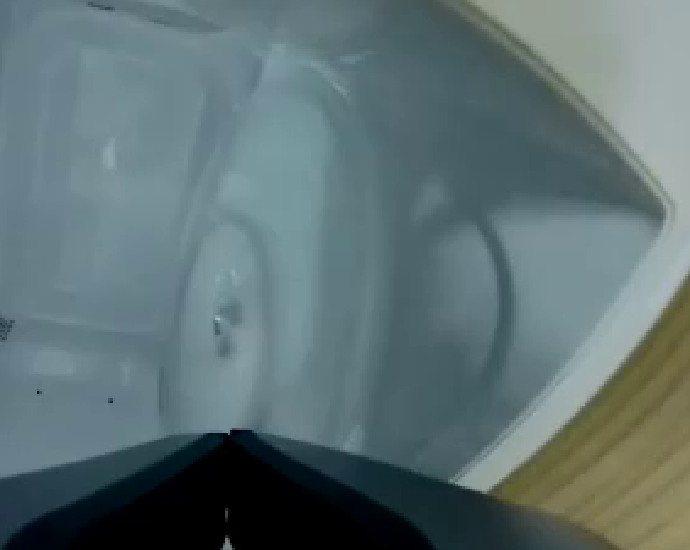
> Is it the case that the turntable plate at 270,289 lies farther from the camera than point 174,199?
No
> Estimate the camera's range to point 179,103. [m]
Roughly 0.224m.
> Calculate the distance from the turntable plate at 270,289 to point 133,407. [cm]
Estimated: 21.6cm.
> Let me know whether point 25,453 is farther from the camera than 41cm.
No
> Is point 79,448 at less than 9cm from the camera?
No
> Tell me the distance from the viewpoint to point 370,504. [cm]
Around 7.1cm.
